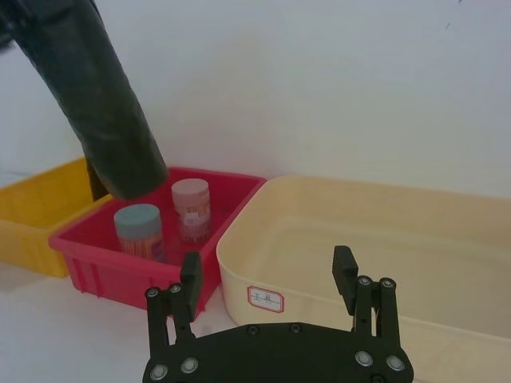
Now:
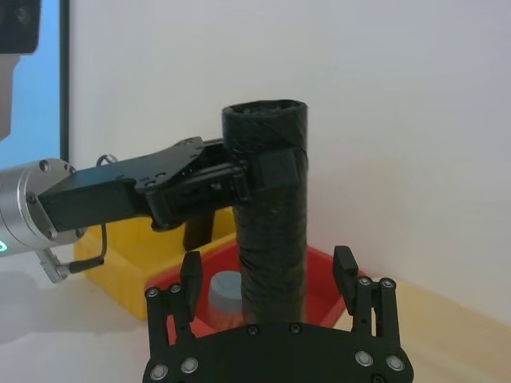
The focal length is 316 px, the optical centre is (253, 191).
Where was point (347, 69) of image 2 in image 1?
out of view
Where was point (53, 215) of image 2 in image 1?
out of view
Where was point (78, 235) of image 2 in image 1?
out of view
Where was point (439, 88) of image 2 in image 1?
out of view
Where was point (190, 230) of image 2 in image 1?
[96, 188]
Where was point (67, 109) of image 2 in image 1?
out of view
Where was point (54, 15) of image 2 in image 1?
out of view
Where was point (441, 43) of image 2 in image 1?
out of view
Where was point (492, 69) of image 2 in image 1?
out of view
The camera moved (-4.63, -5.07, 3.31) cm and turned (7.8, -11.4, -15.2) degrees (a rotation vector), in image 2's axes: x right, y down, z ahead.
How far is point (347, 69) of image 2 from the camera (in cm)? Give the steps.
In image 1: out of view, so can't triangulate
Depth: about 41.2 cm
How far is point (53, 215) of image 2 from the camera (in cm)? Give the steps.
In image 1: out of view, so can't triangulate
Depth: about 18.0 cm
